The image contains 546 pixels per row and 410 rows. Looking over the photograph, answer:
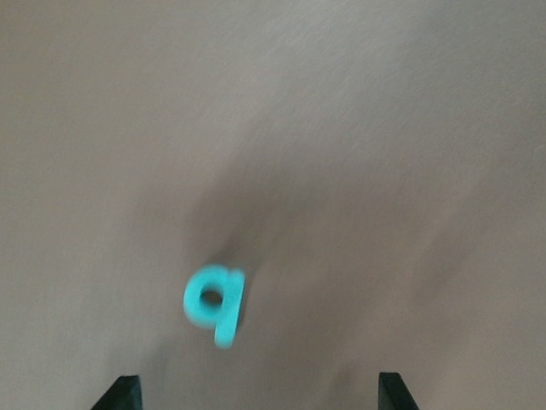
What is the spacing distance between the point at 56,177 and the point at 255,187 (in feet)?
0.279

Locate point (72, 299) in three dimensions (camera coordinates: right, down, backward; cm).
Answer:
(-9.0, 4.3, -18.6)

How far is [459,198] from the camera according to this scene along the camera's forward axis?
0.177m

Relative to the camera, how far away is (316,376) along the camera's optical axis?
0.617 feet

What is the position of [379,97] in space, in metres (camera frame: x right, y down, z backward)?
(0.045, -0.045, -0.173)

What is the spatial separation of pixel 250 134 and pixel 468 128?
3.65 inches

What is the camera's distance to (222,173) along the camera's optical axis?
0.178 m

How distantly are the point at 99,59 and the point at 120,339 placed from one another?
12.2cm

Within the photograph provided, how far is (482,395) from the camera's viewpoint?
188 millimetres

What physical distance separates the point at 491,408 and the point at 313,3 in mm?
201

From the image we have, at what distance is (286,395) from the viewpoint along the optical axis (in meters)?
0.189

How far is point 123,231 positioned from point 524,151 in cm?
17.7

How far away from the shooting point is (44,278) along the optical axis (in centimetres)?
18.5

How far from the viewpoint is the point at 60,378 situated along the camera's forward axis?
0.190 m

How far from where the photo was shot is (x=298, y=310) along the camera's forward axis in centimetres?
18.5

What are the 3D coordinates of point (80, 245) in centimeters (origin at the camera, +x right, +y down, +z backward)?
(-8.4, 1.8, -18.3)

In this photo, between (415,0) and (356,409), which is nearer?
(415,0)

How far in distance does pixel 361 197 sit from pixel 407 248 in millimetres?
31

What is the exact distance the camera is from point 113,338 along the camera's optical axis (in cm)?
18.8
